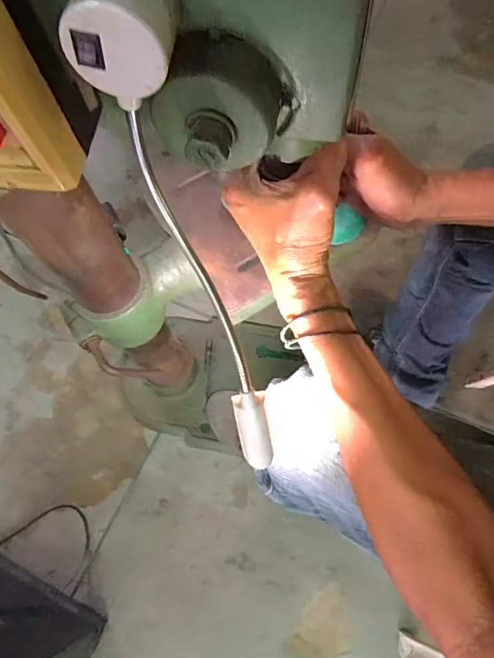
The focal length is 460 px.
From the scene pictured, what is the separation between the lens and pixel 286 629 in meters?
0.803

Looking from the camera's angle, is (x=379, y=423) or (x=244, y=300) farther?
(x=244, y=300)

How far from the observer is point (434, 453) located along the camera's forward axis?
0.941ft

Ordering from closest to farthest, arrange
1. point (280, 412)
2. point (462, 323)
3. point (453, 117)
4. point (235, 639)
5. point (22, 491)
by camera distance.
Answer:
point (280, 412)
point (462, 323)
point (235, 639)
point (22, 491)
point (453, 117)

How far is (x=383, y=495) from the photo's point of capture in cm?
26.8

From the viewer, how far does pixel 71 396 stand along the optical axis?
969 millimetres

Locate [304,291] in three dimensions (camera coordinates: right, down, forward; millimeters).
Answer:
(39, -26, 309)

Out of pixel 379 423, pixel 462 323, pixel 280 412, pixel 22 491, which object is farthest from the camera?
pixel 22 491

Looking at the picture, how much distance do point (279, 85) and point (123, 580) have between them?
0.885 metres

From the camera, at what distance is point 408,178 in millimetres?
321

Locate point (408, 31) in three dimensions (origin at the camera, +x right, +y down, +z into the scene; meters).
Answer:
(0.480, -0.887, 1.326)

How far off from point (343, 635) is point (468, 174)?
789mm

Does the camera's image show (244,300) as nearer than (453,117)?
Yes

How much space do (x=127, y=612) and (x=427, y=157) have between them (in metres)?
1.126

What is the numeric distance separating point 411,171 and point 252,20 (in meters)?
0.186

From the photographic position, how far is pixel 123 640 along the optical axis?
0.819 meters

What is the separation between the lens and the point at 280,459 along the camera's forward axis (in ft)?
1.121

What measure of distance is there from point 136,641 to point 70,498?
0.900 feet

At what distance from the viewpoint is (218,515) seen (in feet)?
2.890

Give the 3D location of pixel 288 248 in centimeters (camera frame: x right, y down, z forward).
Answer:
(2.8, -5.5, 30.7)

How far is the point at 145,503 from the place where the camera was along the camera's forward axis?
0.890 metres

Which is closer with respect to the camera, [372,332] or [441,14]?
[372,332]

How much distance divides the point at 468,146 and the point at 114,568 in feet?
4.180
